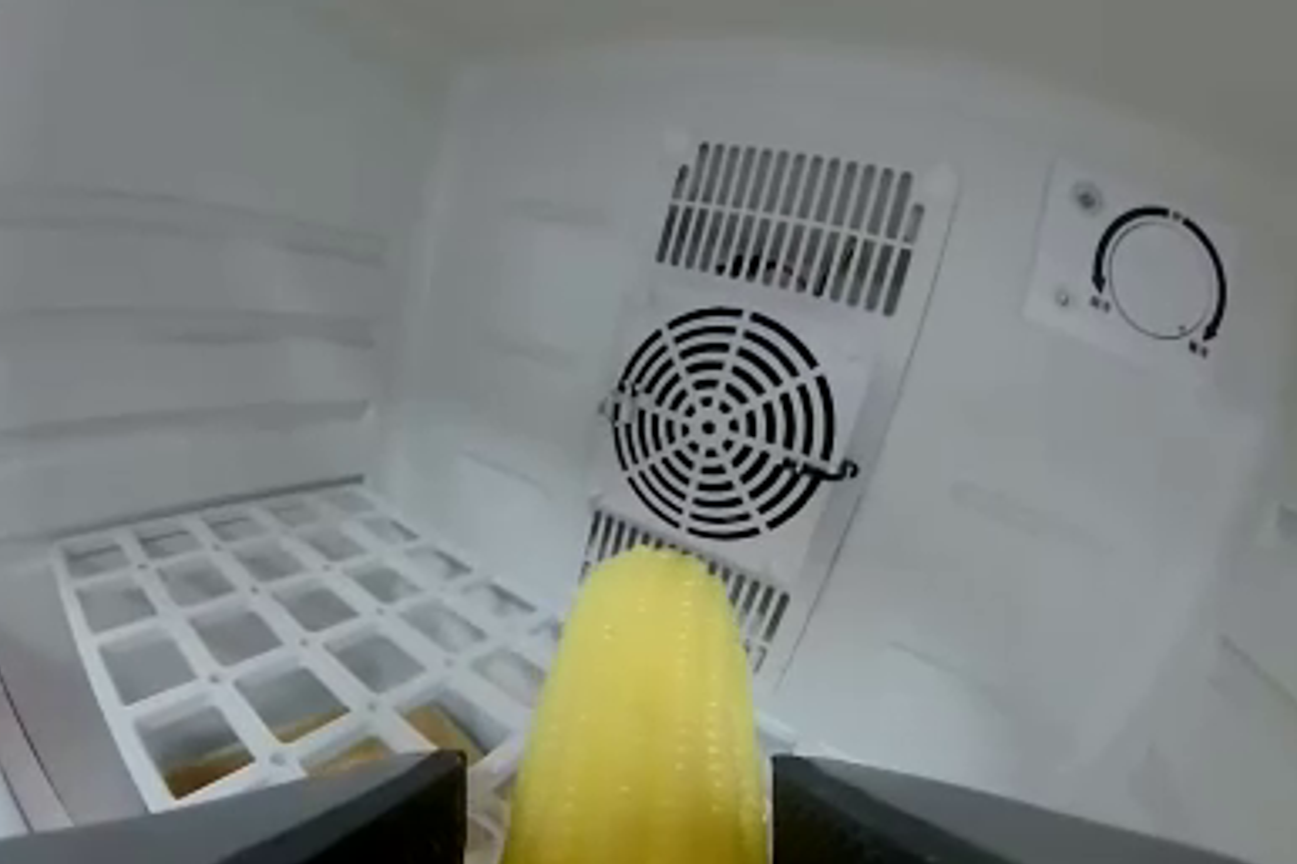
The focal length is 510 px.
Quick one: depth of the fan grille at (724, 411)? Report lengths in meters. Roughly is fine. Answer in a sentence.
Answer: Relative to the camera, the fan grille at (724, 411) sits at a depth of 0.17 m.
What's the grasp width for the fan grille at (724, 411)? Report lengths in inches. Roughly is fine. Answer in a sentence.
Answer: The width across the fan grille at (724, 411) works out to 3 in.
